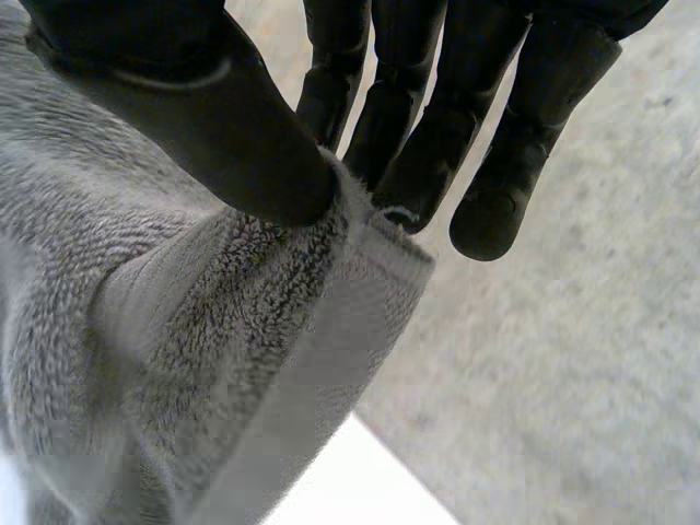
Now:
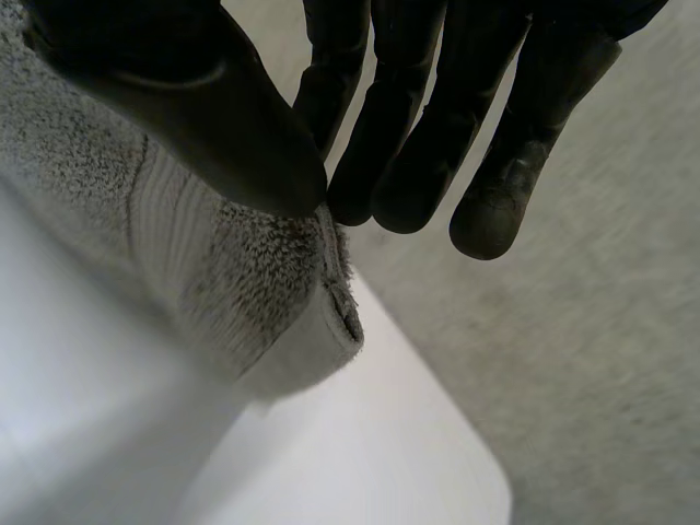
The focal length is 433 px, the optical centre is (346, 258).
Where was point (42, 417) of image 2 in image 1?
out of view
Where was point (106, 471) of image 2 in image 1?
out of view
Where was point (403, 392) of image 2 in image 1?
out of view
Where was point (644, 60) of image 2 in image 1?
[675, 194]
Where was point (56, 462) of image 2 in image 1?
out of view
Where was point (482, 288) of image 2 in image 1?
[560, 472]
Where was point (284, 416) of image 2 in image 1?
out of view
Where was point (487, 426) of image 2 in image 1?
out of view
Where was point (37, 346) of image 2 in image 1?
out of view
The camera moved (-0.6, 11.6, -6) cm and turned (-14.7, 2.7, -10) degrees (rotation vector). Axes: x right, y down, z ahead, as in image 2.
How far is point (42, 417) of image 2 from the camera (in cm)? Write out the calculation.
Same point in image 1: out of view, so can't triangulate
Estimated depth ≈ 28.1 cm
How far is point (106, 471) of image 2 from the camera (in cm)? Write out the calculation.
Same point in image 1: out of view, so can't triangulate
Estimated depth ≈ 28.9 cm
